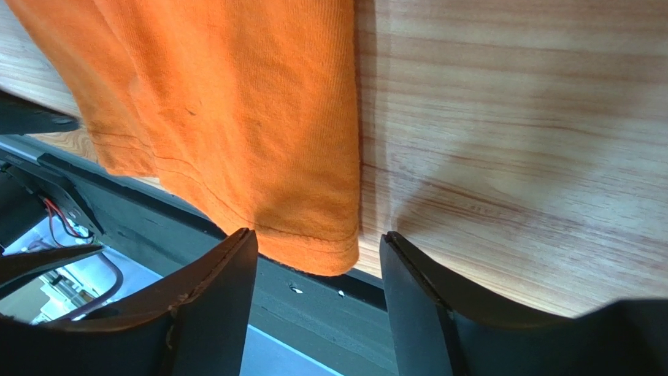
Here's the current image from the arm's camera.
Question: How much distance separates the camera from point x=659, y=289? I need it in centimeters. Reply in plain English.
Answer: In this image, the depth of point x=659, y=289 is roughly 10.9 cm.

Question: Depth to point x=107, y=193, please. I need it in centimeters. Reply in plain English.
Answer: Along the camera's viewing axis, point x=107, y=193 is 30.9 cm out.

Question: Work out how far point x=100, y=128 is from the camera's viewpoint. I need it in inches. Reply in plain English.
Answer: Point x=100, y=128 sits 7.7 in from the camera.

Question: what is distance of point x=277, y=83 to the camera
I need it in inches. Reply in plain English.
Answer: The z-distance from the camera to point x=277, y=83 is 4.5 in.

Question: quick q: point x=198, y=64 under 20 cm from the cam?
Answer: yes

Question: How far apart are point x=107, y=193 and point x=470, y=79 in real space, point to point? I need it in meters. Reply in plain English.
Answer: In the real scene, point x=107, y=193 and point x=470, y=79 are separated by 0.303 m, point to point.

